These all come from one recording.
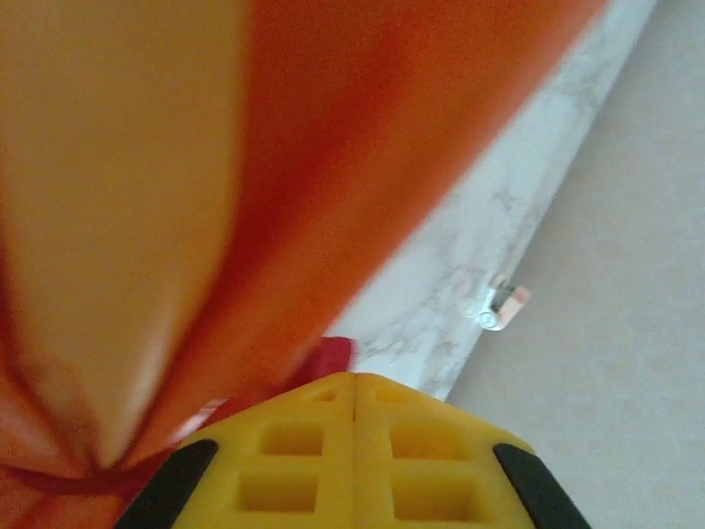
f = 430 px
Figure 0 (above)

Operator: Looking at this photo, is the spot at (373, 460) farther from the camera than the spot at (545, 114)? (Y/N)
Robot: N.
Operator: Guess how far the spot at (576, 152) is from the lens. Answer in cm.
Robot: 53.8
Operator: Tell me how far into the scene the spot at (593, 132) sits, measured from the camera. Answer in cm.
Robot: 52.7
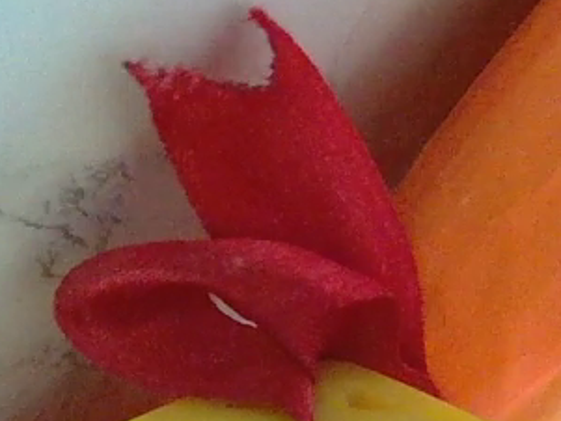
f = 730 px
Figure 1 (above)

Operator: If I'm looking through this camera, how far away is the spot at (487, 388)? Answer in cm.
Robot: 9.9
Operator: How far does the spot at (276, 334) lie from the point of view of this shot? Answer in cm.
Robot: 8.1
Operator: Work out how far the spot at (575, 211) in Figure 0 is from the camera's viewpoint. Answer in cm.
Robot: 54.6
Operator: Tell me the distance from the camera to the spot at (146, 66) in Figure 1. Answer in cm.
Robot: 6.7
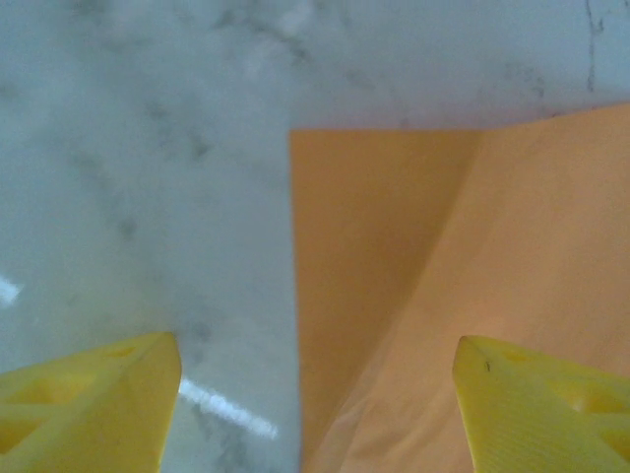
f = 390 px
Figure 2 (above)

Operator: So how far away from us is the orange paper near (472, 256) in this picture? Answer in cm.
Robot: 11.8
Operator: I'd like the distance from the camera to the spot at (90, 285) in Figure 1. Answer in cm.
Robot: 8.2
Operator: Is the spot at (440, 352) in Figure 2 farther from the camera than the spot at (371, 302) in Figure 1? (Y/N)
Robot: Y.
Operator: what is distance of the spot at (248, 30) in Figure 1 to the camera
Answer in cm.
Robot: 7.3
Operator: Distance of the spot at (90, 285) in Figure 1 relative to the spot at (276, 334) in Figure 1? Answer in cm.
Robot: 2.1
